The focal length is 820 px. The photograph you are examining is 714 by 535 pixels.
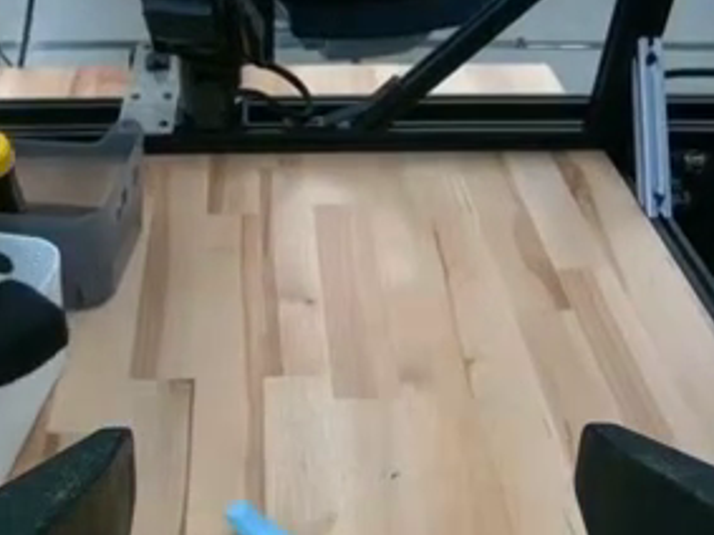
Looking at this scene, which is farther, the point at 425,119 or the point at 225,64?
the point at 425,119

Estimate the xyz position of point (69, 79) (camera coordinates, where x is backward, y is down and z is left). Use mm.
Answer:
(-807, -188, 289)

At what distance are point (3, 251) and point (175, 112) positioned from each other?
286 millimetres

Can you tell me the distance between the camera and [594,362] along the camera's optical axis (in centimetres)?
54.8

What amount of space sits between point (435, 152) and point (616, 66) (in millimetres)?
167

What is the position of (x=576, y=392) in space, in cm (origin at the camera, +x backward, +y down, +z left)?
(-52.6, 7.9, -13.7)

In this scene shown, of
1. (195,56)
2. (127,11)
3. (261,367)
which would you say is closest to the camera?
(261,367)

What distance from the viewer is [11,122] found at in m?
0.73

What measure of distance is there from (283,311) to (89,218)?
5.75 inches

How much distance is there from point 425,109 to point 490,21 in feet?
0.34

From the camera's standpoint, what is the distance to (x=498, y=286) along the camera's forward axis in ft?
1.99

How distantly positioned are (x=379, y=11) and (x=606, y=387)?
83.7 centimetres

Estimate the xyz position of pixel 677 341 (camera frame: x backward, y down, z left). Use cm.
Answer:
(-56.9, 5.1, -21.4)

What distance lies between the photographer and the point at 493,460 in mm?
478

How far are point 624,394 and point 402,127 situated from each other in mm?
325

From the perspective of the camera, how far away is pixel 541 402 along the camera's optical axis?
518 millimetres

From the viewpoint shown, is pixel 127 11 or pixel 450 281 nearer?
pixel 450 281

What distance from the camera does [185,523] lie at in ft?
1.41

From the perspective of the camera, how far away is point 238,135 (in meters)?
0.73

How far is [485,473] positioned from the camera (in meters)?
0.47

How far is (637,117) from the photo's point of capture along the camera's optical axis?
718mm

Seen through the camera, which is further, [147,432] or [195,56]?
[195,56]

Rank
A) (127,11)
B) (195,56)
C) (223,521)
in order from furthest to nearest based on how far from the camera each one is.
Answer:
(127,11)
(195,56)
(223,521)
